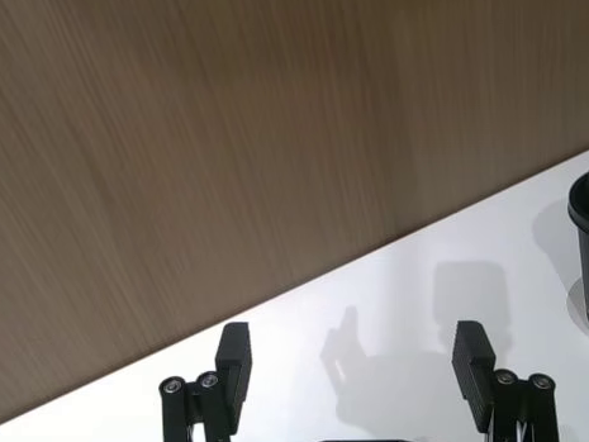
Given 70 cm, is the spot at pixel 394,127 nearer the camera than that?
Yep.
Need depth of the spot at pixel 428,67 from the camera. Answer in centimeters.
40.5 cm.
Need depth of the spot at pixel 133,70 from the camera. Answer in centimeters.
32.3 cm.
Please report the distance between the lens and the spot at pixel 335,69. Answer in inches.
14.7 in.
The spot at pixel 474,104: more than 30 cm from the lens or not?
Yep.
